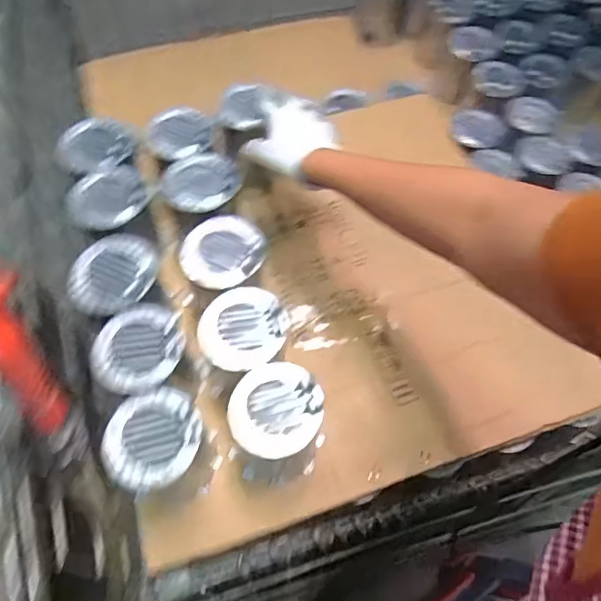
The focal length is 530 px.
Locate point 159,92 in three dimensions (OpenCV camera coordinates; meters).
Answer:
(-0.303, -0.449, 1.149)

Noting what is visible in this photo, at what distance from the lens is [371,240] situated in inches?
28.66

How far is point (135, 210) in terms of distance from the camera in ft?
2.01

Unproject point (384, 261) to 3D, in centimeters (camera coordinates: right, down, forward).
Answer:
(11.3, -5.2, 71.7)

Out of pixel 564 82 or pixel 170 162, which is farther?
pixel 564 82

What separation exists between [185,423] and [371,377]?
0.795ft

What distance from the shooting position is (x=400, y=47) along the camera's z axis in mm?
1103

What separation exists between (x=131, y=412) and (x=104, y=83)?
2.772ft

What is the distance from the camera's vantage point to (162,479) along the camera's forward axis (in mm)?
481

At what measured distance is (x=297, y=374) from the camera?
53.0 cm

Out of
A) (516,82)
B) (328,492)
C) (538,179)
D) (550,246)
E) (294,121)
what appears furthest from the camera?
(516,82)

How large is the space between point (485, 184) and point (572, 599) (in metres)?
0.30

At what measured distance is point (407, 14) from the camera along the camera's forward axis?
1065mm

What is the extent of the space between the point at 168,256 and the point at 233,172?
140mm

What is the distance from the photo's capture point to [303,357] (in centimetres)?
64.6

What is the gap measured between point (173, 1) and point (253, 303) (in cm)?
96.7

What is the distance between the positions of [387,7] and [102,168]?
726 mm

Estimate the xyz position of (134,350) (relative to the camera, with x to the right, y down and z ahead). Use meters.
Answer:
(-0.168, 0.050, 0.538)

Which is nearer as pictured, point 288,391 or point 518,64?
point 288,391

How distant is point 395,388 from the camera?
640 millimetres

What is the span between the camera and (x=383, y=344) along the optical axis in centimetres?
66.2

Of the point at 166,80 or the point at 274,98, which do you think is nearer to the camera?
the point at 274,98

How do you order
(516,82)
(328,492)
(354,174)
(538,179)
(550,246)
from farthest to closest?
(516,82) > (538,179) > (328,492) > (354,174) > (550,246)
